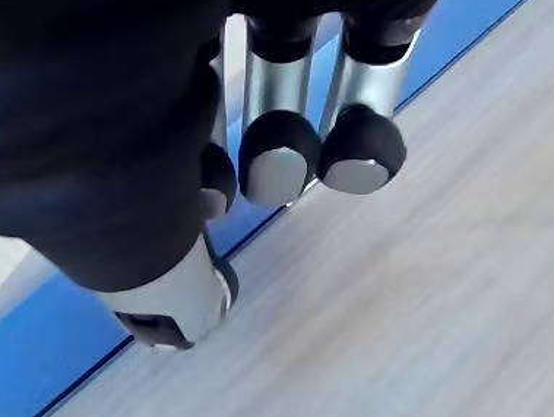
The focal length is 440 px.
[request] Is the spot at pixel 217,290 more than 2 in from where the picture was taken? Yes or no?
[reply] Yes
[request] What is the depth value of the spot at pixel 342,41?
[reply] 12.6 cm
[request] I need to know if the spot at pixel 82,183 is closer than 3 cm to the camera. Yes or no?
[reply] No
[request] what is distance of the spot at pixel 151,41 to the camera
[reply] 5.1 cm
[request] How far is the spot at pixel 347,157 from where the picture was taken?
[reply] 12.1 cm
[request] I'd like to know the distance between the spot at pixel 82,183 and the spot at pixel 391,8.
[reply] 6.7 cm
